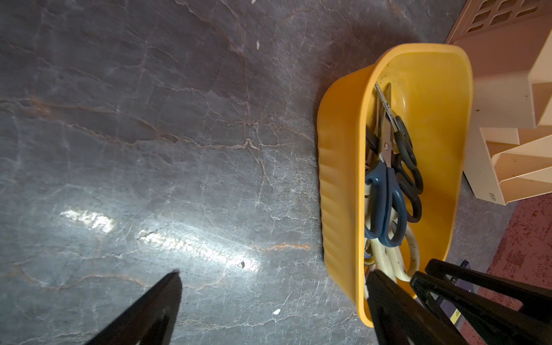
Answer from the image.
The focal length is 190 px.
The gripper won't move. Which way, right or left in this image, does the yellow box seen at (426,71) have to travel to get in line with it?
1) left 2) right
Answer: 1
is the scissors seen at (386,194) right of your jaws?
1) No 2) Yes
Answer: 2
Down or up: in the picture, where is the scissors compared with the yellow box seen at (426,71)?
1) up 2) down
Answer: 2
